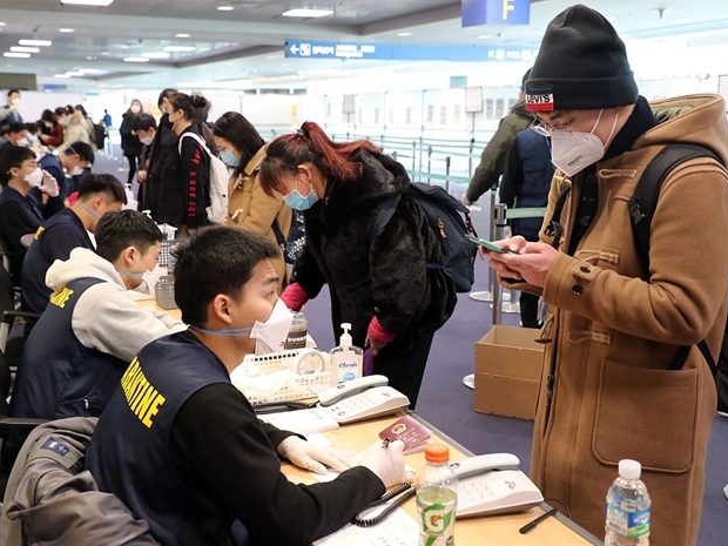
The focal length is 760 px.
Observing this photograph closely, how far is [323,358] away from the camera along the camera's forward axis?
2472 millimetres

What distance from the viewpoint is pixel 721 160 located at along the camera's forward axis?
5.12 feet

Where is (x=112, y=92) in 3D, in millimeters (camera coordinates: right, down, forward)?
(-15183, -10899, 45492)

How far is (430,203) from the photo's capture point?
8.83 ft

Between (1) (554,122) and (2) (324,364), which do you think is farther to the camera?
(2) (324,364)

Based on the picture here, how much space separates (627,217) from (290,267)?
248 inches

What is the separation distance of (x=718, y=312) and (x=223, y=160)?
12.5 feet

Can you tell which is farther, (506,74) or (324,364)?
(506,74)

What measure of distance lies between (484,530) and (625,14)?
11.6 m

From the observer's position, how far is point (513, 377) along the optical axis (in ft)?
13.7

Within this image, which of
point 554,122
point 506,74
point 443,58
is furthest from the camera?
point 506,74

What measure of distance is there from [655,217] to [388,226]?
1.13 meters

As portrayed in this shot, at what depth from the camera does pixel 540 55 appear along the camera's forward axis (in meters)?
1.69

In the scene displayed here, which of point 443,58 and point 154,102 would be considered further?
point 154,102

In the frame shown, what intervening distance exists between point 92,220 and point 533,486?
2.96 m

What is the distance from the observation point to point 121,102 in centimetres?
3414

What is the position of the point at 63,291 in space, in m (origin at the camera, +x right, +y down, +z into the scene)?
(-0.96, 0.06, 2.41)

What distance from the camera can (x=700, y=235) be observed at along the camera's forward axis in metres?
1.47

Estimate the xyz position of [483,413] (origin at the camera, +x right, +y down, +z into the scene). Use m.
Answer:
(0.69, 0.81, 4.36)

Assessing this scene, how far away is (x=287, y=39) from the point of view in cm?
1478

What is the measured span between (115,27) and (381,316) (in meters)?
12.5

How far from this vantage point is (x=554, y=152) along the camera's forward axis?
1.74m

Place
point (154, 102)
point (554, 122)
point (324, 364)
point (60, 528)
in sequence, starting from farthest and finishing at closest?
point (154, 102) > point (324, 364) > point (554, 122) > point (60, 528)
